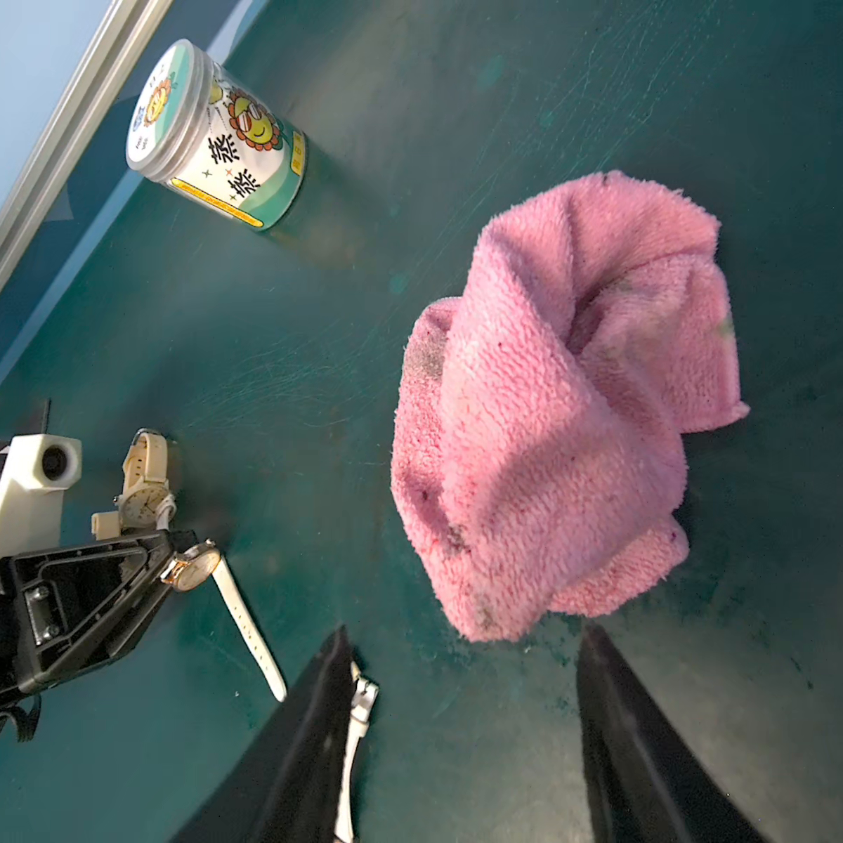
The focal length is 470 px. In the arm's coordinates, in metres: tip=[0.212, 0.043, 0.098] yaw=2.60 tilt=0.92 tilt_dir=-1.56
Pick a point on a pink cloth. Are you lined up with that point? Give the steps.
Pink cloth: pixel (564, 370)
Spot straight below the gripper: (457, 666)
Gap right in the picture: about 0.017 m
Gap up in the picture: about 0.063 m
Picture right, in the arm's axes = (cos(yaw), sin(yaw)) = (cos(2.60), sin(2.60)) = (-0.857, 0.516)
Picture up, in the arm's axes = (-sin(yaw), cos(yaw)) = (-0.516, -0.857)
Move = gap right * picture right + gap up * picture up = 0.017 * (-0.857, 0.516) + 0.063 * (-0.516, -0.857) = (-0.047, -0.045) m
Target = tip + move = (0.212, 0.043) + (-0.047, -0.045) = (0.165, -0.002) m
Length of the move = sqrt((-0.047)^2 + (-0.045)^2) = 0.065 m
Lined up (within 0.02 m)? 0.065 >= 0.02, so no
